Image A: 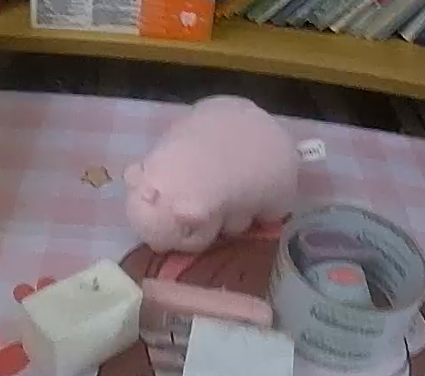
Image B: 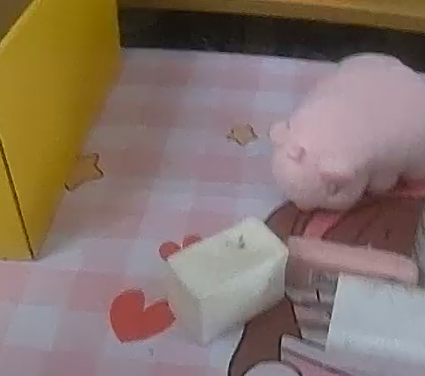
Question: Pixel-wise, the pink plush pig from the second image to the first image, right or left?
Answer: left

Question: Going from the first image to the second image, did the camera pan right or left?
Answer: left

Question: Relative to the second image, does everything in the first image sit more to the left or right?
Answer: left

